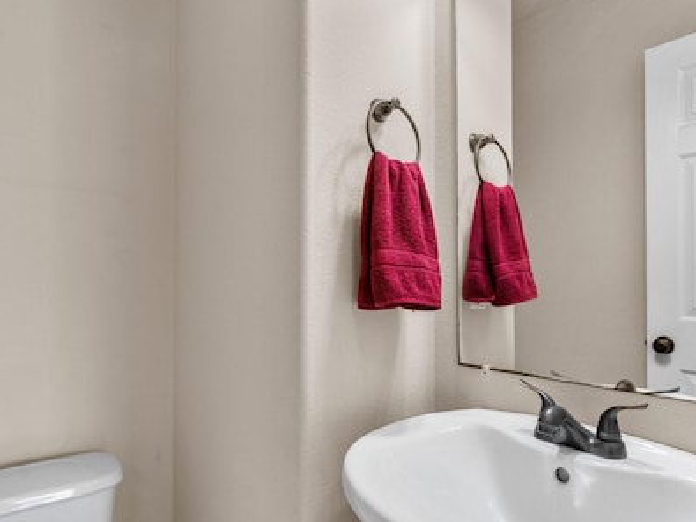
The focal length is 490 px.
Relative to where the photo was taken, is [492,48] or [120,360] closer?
[492,48]

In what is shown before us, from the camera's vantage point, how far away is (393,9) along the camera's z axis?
117 cm

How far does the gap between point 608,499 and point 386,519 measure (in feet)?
1.30

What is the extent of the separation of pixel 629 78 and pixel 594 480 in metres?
0.73

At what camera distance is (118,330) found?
1.46 m

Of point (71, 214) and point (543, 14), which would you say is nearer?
point (543, 14)

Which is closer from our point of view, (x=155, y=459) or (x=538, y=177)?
(x=538, y=177)

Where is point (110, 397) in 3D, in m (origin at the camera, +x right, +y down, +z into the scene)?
(-0.70, 0.40, 1.43)

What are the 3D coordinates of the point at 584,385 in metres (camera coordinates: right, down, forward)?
(0.46, 0.24, 0.94)

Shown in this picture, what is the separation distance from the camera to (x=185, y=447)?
4.78 feet

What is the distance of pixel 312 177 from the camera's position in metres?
1.00

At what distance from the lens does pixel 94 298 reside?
4.65 feet

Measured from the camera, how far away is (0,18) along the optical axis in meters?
1.30

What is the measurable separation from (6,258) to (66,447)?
54cm

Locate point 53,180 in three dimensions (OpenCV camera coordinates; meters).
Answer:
(-0.81, -0.22, 1.36)

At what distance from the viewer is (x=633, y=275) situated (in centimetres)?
90

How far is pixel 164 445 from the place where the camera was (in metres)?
1.53

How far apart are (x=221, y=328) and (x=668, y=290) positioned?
1.00 metres

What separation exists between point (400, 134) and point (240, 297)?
55 centimetres

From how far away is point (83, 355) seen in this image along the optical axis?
1.39 m

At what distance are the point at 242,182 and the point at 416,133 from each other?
43 cm
